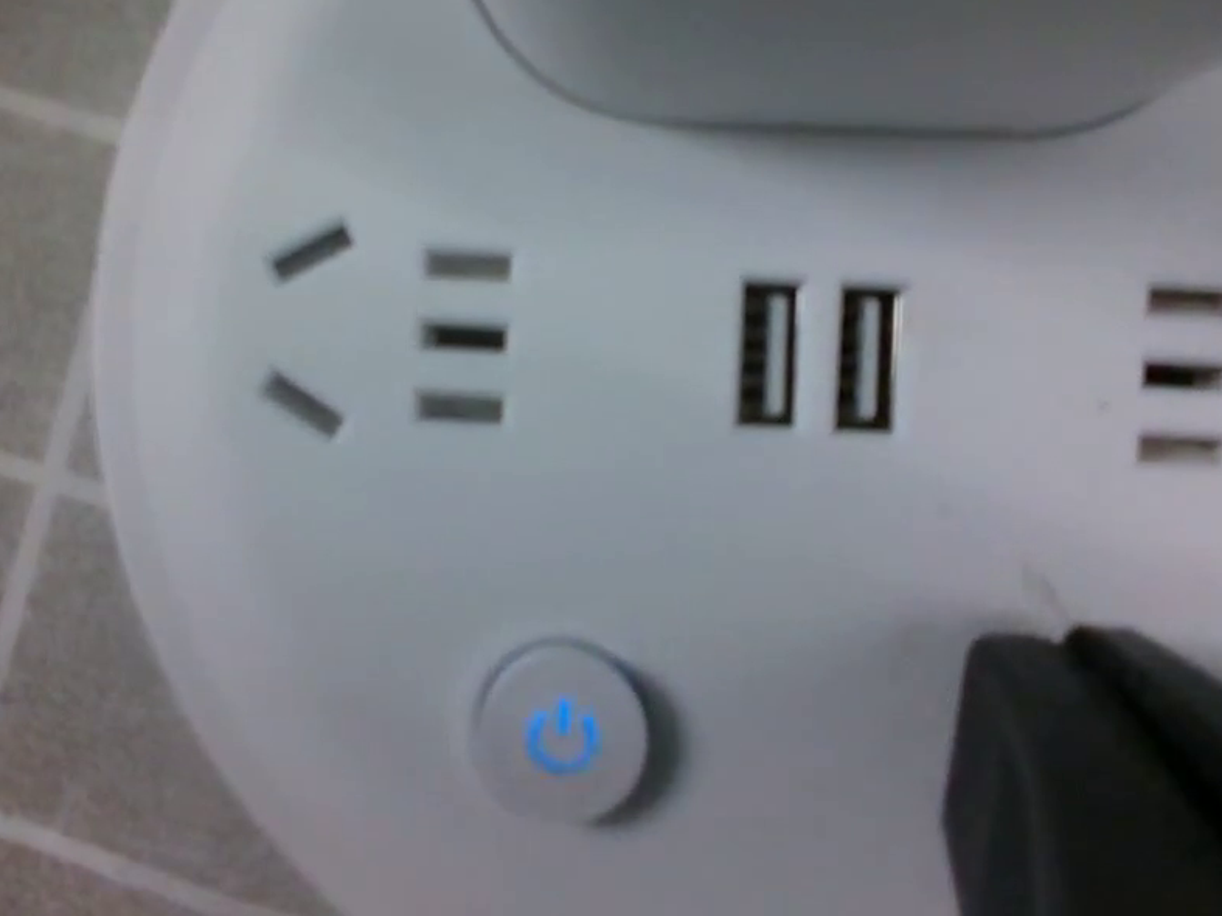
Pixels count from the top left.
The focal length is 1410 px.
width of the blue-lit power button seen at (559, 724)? 1.5 centimeters.
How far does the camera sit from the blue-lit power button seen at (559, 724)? 12.2 centimeters.
